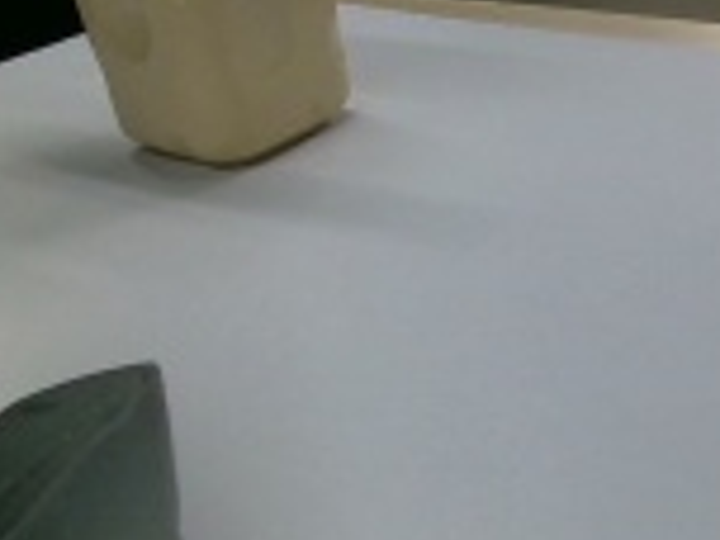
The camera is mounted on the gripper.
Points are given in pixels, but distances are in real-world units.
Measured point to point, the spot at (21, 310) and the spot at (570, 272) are 181 millimeters apart.
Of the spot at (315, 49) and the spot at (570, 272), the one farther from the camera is the spot at (315, 49).
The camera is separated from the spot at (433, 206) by 379 millimeters.
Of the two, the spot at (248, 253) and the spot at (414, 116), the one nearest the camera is the spot at (248, 253).
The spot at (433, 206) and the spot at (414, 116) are 95 millimeters apart.
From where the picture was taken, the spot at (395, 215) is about 377 millimeters away.
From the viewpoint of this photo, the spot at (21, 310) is 366 millimeters away.
